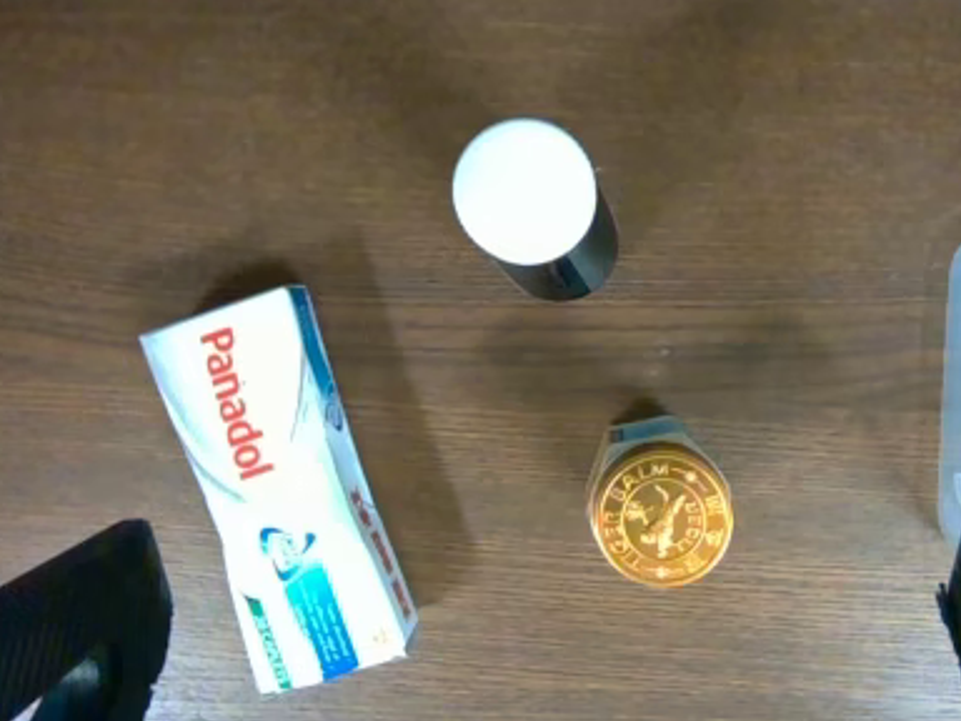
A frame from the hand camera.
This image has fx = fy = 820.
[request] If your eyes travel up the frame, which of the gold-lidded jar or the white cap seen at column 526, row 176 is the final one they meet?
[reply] the white cap
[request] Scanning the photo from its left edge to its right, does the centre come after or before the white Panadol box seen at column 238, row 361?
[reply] after
